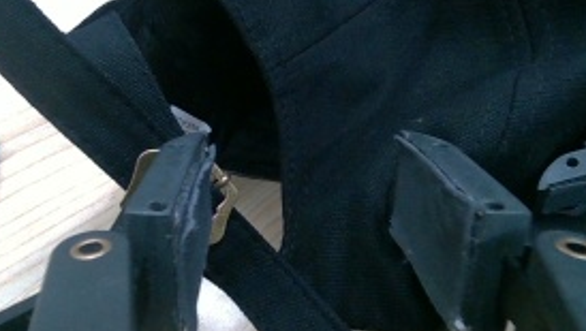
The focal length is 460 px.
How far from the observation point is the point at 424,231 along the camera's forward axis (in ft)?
0.302

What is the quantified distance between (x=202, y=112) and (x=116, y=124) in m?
0.082

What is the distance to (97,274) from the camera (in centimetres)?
5.9

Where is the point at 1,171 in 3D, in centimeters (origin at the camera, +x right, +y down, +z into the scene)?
(-11.4, 0.3, 17.1)

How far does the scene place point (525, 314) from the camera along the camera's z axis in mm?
70

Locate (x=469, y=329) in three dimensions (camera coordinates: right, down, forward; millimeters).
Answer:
(29, 27, 81)

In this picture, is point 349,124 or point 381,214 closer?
point 381,214

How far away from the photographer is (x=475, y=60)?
174 mm

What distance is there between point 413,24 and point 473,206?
12.0 cm

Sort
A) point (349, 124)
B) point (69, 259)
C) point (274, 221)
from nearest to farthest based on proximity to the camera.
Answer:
point (69, 259) < point (349, 124) < point (274, 221)

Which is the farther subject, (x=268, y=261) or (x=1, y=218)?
(x=1, y=218)

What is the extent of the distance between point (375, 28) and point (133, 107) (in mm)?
108

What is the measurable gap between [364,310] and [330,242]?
0.077ft

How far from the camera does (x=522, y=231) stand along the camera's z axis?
7.4 cm

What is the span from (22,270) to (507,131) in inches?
6.52

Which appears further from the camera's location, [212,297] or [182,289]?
[212,297]

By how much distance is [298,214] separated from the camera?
0.484ft

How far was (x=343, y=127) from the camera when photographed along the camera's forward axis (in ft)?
0.517

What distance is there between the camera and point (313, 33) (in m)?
0.168

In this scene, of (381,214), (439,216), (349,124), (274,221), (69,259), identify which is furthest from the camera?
(274,221)

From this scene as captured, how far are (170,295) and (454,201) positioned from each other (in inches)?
1.92

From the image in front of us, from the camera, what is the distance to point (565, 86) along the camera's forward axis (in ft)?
0.512

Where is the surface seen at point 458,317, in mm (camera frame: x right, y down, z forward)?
(27, 25, 80)
